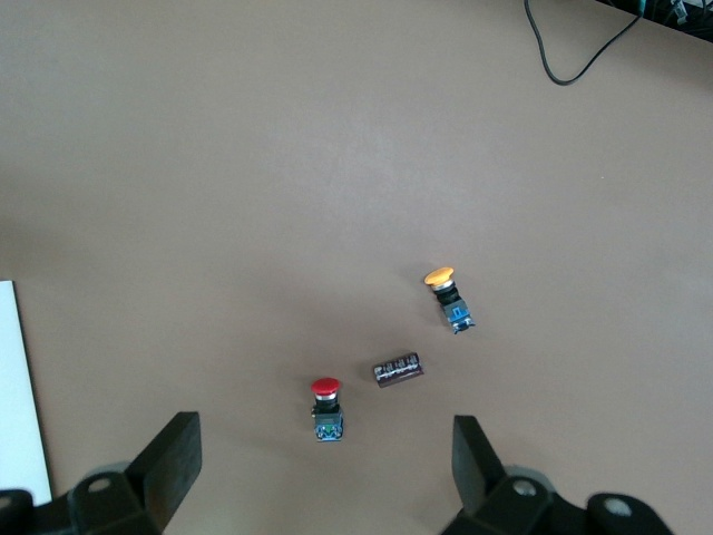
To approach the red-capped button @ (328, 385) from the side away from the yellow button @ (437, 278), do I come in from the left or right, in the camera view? left
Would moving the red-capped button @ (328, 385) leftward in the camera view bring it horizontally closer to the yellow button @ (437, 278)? no
